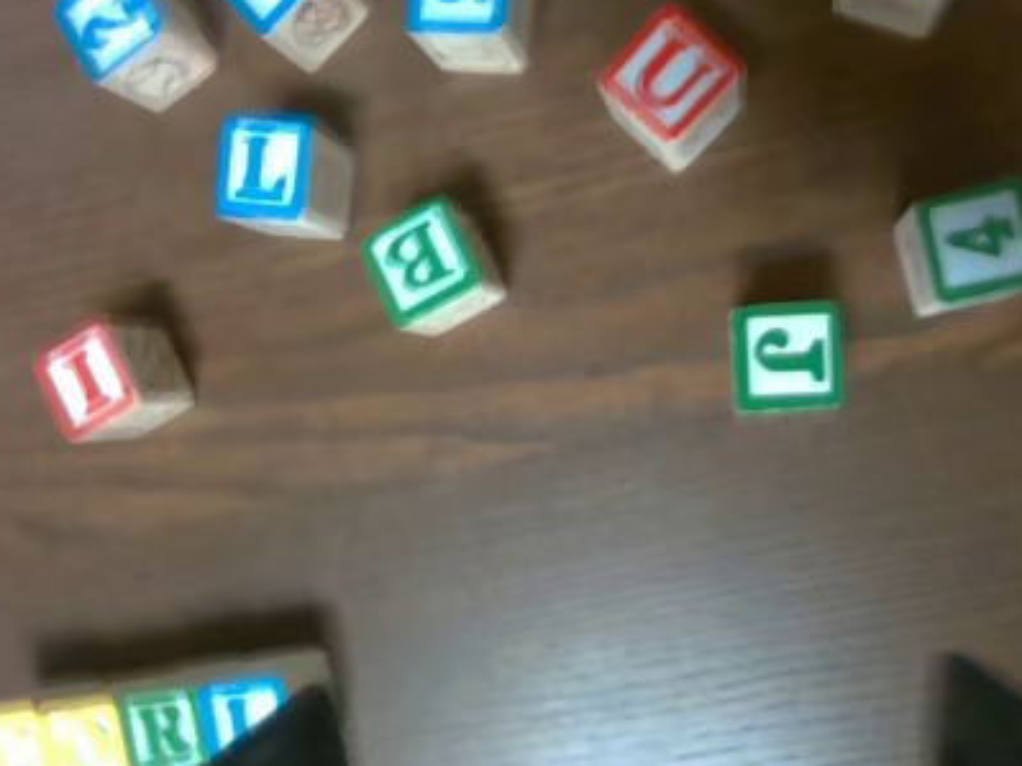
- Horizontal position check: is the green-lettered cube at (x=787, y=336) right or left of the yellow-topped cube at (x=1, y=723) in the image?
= right
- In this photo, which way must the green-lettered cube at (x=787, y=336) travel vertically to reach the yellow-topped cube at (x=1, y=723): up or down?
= down
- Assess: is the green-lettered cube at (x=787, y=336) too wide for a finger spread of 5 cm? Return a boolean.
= false
